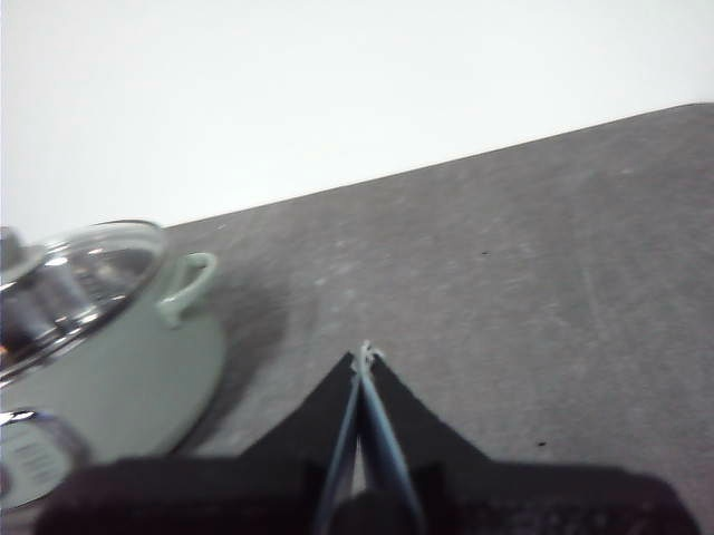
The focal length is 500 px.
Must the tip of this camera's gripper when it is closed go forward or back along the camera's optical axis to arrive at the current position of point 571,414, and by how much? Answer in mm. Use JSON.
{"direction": "forward", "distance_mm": 212}

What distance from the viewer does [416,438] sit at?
0.09 meters

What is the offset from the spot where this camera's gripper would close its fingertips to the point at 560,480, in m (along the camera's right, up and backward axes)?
(0.022, 0.002, 0.078)

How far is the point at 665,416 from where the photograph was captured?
0.33 metres

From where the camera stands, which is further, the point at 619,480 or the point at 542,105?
the point at 542,105

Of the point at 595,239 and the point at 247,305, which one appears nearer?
the point at 595,239

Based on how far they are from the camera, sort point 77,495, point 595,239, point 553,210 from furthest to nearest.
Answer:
1. point 553,210
2. point 595,239
3. point 77,495

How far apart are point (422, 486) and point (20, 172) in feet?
3.10

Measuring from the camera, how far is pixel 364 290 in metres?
0.54

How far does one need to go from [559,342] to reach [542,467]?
0.37m

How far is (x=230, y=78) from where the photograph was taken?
2.347 ft

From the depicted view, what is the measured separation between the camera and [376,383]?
4.19 inches

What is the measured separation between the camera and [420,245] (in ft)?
1.91

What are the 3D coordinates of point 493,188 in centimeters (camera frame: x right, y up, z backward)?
(16.6, 10.0, -65.5)

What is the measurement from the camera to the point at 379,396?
101 millimetres

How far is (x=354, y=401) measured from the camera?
103 millimetres

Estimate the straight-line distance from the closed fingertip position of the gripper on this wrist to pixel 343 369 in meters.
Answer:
0.02

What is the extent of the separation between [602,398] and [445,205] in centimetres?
35.1

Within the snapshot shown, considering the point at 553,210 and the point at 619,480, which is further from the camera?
the point at 553,210

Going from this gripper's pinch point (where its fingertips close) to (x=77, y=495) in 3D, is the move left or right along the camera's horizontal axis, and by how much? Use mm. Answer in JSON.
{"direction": "left", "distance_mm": 30}

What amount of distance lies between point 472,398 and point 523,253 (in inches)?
7.68

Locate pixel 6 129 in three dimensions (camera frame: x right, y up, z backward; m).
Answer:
(-0.551, 0.209, -0.770)

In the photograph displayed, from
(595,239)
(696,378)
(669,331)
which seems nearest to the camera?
(696,378)

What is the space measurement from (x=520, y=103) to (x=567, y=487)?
733 mm

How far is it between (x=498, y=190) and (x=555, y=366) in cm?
31.8

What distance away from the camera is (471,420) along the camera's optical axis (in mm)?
363

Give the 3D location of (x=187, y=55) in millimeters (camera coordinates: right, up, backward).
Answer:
(-247, 293, -701)
